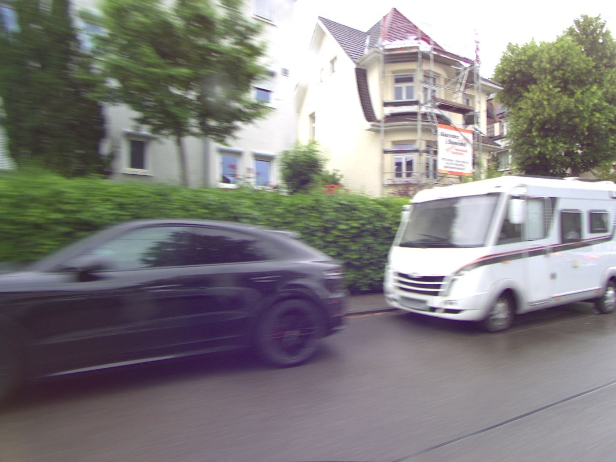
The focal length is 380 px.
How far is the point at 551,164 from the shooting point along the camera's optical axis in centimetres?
2093

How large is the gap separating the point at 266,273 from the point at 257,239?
41 centimetres

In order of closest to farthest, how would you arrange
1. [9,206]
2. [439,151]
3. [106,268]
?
[106,268], [9,206], [439,151]

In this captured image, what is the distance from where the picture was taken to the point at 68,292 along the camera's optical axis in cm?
344

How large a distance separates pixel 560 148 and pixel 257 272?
22870 millimetres

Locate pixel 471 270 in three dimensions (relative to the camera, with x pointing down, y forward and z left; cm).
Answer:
(58, 559, -248)

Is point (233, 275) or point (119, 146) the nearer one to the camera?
point (233, 275)

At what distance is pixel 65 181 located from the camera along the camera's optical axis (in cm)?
668

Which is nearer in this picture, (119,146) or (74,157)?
(74,157)

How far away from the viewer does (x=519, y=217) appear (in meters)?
5.75

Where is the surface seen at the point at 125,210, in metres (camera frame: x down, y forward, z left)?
(-0.35, 7.00, 3.23)

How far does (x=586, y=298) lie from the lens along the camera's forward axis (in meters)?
7.72

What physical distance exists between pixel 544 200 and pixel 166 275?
243 inches

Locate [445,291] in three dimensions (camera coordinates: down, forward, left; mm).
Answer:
(921, 5860, -2176)

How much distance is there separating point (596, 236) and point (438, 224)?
3.08 metres

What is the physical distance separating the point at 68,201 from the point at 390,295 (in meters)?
5.82

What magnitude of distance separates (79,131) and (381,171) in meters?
12.3

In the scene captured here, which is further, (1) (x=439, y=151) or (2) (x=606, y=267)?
(1) (x=439, y=151)

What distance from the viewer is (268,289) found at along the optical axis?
4244mm

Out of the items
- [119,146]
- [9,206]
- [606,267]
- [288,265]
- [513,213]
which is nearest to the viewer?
[288,265]

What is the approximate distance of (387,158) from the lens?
17.5 m

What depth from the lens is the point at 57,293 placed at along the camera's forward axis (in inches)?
135

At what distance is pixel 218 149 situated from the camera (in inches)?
488
